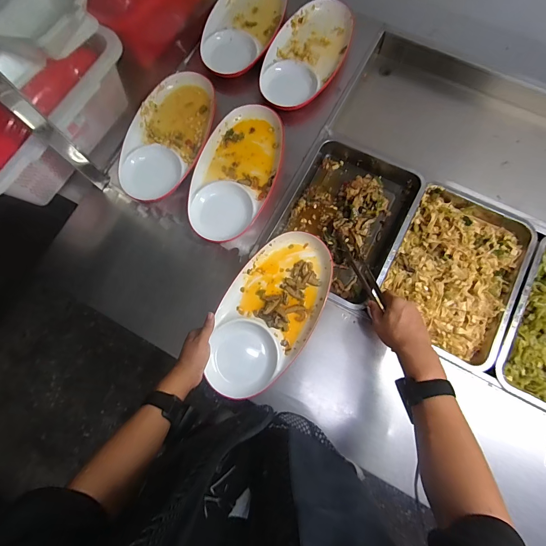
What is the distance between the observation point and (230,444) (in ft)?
1.247

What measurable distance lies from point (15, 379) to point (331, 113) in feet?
5.300

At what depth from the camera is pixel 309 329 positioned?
0.597 meters

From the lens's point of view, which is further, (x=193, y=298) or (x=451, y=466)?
(x=193, y=298)

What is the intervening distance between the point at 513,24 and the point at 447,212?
1.254 meters

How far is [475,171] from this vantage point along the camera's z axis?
0.826m

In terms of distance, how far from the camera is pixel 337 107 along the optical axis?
0.769 metres

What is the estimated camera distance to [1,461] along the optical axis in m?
1.228

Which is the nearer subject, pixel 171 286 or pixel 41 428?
pixel 171 286

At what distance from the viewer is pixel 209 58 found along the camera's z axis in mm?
791

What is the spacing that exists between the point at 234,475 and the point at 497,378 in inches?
20.84

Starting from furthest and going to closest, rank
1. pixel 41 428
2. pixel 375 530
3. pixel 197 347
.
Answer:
pixel 41 428, pixel 197 347, pixel 375 530

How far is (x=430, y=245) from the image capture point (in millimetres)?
681

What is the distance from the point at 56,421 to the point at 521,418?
1.570 metres

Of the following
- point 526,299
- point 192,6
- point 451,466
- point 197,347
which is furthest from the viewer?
point 192,6

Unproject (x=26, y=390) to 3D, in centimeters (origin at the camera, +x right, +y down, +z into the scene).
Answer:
(-104.8, 49.9, 132.7)

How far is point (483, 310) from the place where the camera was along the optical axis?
632 millimetres

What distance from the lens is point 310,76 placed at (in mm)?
763

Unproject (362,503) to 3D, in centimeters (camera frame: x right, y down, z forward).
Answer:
(10.9, 27.9, 37.8)

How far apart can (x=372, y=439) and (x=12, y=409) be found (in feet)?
4.806

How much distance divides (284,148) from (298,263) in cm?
28.7

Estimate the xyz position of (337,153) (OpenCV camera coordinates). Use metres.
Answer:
(0.158, -0.291, 0.759)

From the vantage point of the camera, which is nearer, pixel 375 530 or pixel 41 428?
pixel 375 530
